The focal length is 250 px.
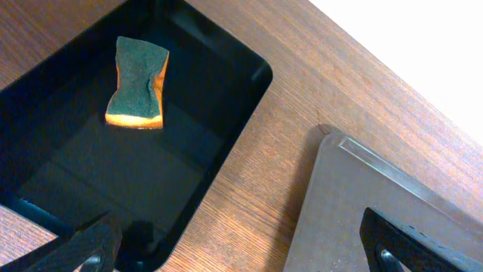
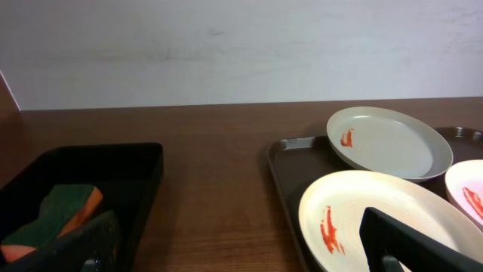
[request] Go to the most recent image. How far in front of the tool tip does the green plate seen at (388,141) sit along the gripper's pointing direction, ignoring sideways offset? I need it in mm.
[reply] About 310 mm.
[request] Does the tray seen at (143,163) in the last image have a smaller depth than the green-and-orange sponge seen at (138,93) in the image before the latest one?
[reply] No.
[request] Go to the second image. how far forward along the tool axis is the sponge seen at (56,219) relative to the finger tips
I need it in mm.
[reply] About 134 mm.
